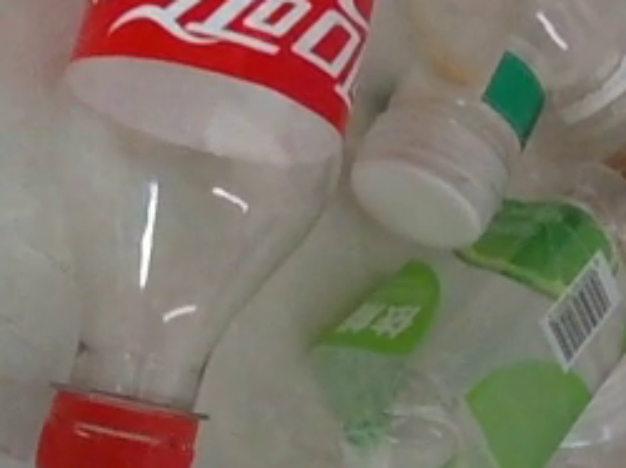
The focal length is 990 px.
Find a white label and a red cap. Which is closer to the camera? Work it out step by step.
White label: pixel (584, 309), depth ≈ 26.8 cm
Red cap: pixel (111, 446), depth ≈ 18.5 cm
Compare the depths: 18.5 < 26.8
Answer: red cap
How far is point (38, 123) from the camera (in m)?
0.223
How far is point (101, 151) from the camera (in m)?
0.209
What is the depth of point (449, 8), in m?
0.291
